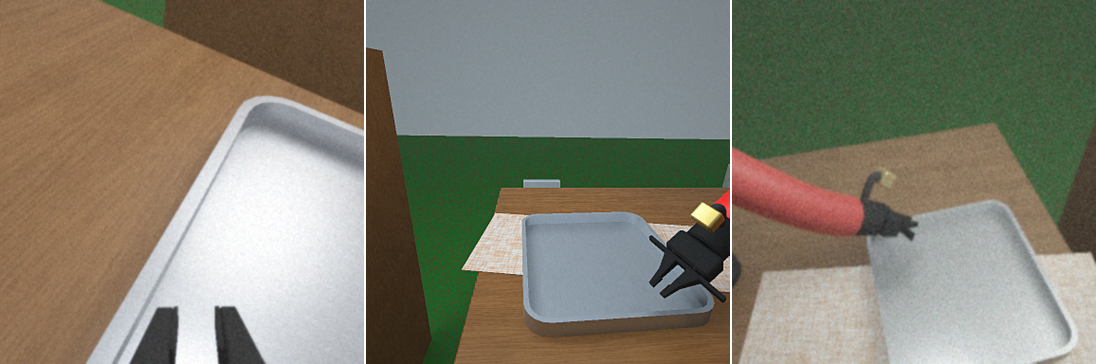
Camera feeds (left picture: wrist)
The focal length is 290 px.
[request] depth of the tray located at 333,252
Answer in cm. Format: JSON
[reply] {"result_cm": 17.3}
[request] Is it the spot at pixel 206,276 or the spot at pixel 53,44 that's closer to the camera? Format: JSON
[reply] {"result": "spot at pixel 206,276"}
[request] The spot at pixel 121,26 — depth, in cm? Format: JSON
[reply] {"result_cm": 31.6}
